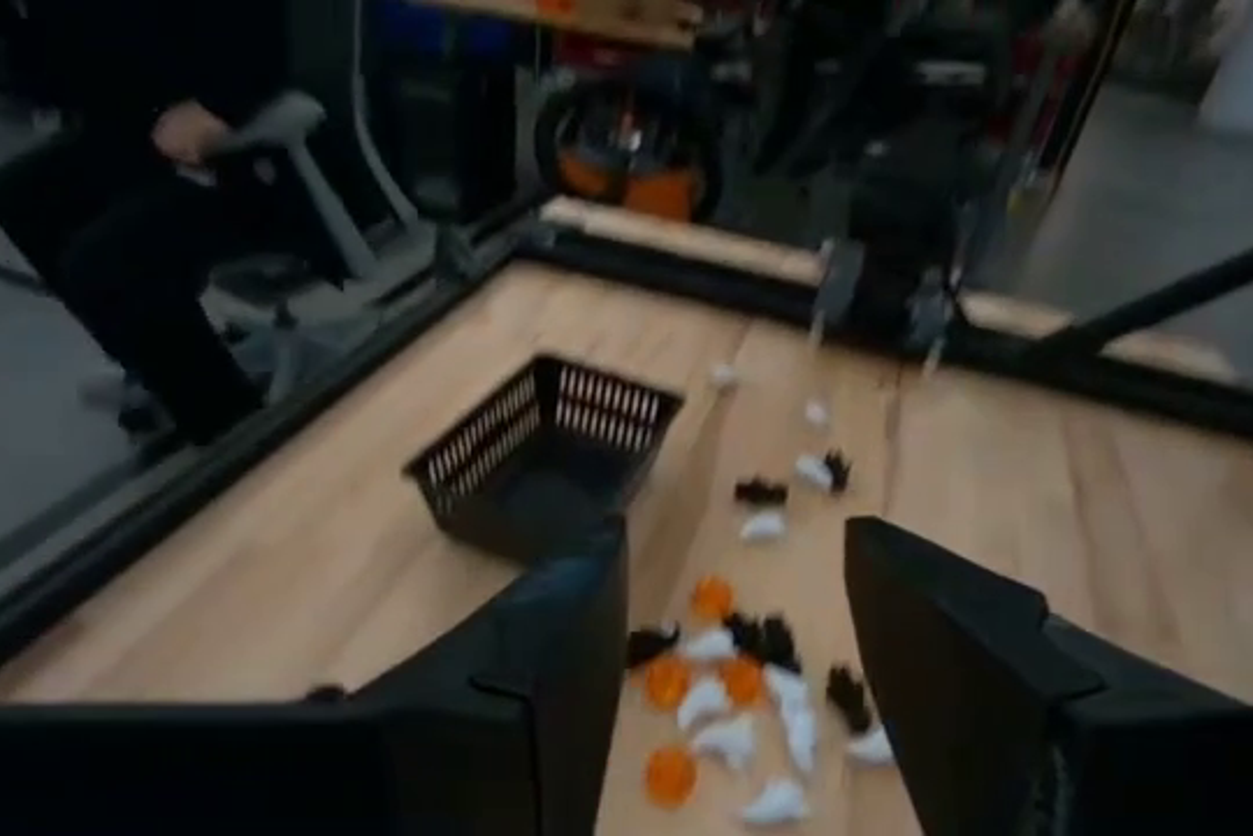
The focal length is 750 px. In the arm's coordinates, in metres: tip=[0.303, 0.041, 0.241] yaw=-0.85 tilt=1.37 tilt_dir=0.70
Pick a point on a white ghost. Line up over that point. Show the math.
White ghost: pixel (727, 741)
Going straight down, the gripper lands: below the image
Gap right in the image: about 0.042 m
Gap up in the image: about 0.140 m
Image right, in the arm's axes = (cos(yaw), sin(yaw)) = (cos(-0.85), sin(-0.85)) = (0.660, -0.751)
Image up, in the arm's axes = (-sin(yaw), cos(yaw)) = (0.751, 0.660)
Move = gap right * image right + gap up * image up = 0.042 * (0.660, -0.751) + 0.140 * (0.751, 0.660) = (0.133, 0.061) m
Goal = tip + move = (0.303, 0.041) + (0.133, 0.061) = (0.436, 0.102) m
Distance to move = sqrt(0.133^2 + 0.061^2) = 0.146 m
Already lined up (within 0.02 m)? 0.146 >= 0.02, so no
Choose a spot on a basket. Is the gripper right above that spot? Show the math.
Basket: pixel (534, 467)
Going straight down, the gripper lands: below the image
Gap right in the image: about -0.082 m
Gap up in the image: about 0.332 m
Image right, in the arm's axes = (cos(yaw), sin(yaw)) = (cos(-0.85), sin(-0.85)) = (0.660, -0.751)
Image up, in the arm's axes = (-sin(yaw), cos(yaw)) = (0.751, 0.660)
Move = gap right * image right + gap up * image up = -0.082 * (0.660, -0.751) + 0.332 * (0.751, 0.660) = (0.195, 0.281) m
Goal = tip + move = (0.303, 0.041) + (0.195, 0.281) = (0.498, 0.322) m
Distance to move = sqrt(0.195^2 + 0.281^2) = 0.342 m
Lined up (within 0.02 m)? 0.342 >= 0.02, so no
